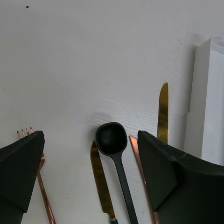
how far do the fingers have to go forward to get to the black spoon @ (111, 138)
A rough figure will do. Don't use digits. Six centimetres
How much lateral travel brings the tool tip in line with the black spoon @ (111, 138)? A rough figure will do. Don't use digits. Three centimetres right
